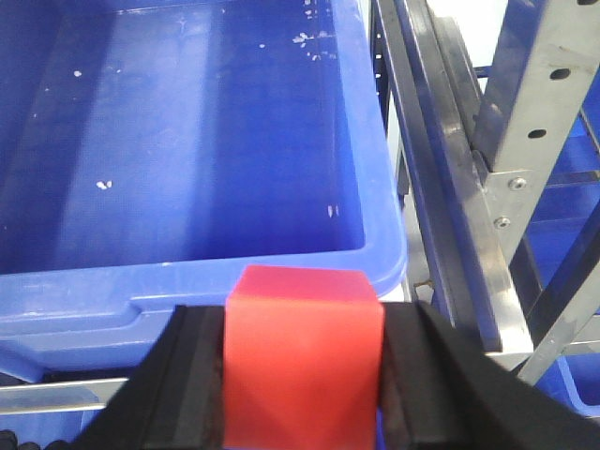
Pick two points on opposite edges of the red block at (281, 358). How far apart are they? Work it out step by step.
Physical size ≈ 3.2 cm
Opposite edges: (223, 356), (380, 362)
Size in pixels = √((380 - 223)² + (362 - 356)²) = 157 px
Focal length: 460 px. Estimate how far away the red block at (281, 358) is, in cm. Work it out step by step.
Distance = focal length × physical size / size in pixels = 460 × 3.2 / 157 = 9.4 cm
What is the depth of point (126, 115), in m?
0.483
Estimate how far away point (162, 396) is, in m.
0.078
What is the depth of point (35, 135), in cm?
47.6
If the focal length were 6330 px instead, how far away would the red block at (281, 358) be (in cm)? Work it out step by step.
Distance = focal length × physical size / size in pixels = 6330 × 3.2 / 157 = 129.0 cm
